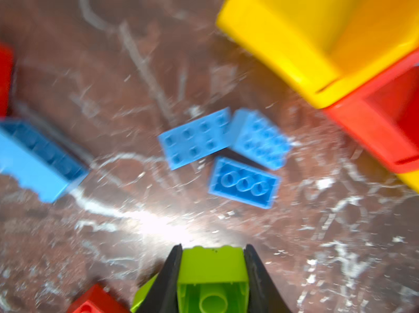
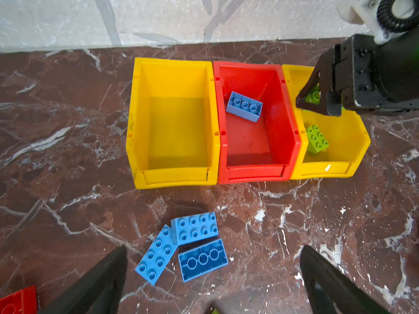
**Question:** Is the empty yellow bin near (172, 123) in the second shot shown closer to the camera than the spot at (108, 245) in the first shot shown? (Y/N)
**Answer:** N

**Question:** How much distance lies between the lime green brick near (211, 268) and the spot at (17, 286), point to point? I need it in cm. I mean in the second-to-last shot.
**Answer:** 21.7 cm

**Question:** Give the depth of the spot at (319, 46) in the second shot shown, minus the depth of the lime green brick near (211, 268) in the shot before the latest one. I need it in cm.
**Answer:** 37.1 cm

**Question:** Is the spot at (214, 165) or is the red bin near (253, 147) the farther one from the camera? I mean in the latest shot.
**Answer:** The red bin near (253, 147)

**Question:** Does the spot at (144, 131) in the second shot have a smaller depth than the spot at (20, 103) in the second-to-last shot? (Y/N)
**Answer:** N

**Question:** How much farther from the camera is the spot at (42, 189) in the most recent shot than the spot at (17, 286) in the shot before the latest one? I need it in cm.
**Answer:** 9.9 cm

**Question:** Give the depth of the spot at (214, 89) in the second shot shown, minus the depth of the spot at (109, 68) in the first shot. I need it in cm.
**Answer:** 11.3 cm

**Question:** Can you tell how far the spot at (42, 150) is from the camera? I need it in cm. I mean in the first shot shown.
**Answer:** 14.3 cm

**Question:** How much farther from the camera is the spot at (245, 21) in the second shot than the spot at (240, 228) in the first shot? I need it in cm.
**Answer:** 20.7 cm

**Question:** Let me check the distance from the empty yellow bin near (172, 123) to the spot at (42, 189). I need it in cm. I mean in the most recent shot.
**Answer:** 21.7 cm

